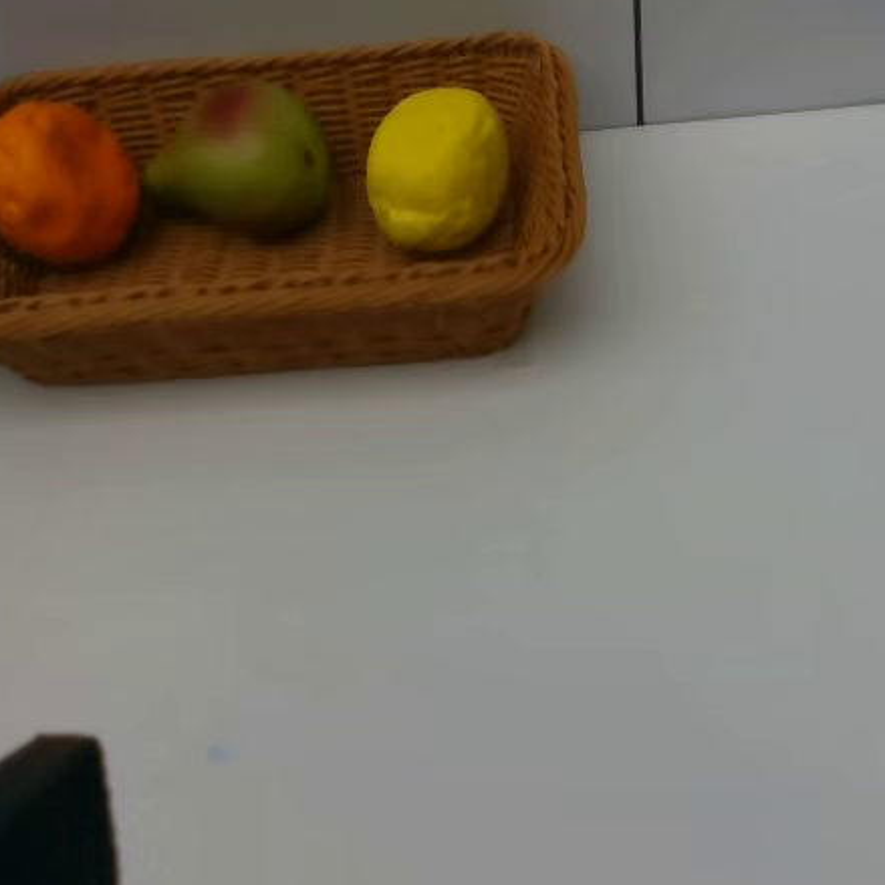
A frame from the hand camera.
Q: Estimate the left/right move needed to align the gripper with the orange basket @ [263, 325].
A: Left by 129 mm.
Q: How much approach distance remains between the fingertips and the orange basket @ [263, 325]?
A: Approx. 404 mm.
